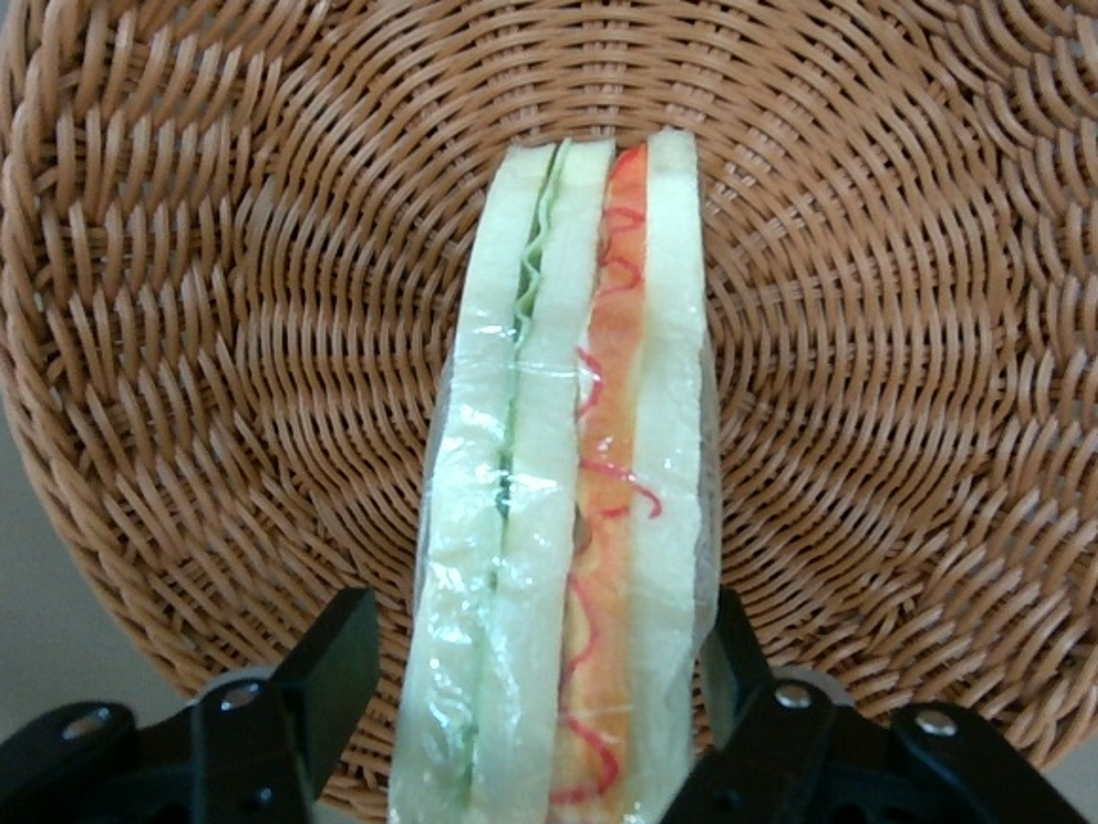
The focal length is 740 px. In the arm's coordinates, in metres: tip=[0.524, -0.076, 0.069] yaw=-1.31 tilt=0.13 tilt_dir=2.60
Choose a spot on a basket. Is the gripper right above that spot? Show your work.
Basket: pixel (934, 294)
Spot straight below the gripper: (543, 614)
Offset right in the picture ≈ 0.097 m
Offset up in the picture ≈ 0.064 m
Picture right, in the arm's axes = (cos(yaw), sin(yaw)) = (cos(-1.31), sin(-1.31)) = (0.258, -0.966)
Picture up, in the arm's axes = (-sin(yaw), cos(yaw)) = (0.966, 0.258)
Move = offset right × picture right + offset up × picture up = 0.097 × (0.258, -0.966) + 0.064 × (0.966, 0.258) = (0.087, -0.077) m
Target = tip + move = (0.524, -0.076) + (0.087, -0.077) = (0.611, -0.153) m
Length of the move = √(0.087² + (-0.077)²) = 0.116 m
Lined up (within 0.02 m)? 0.116 ≥ 0.02, so no
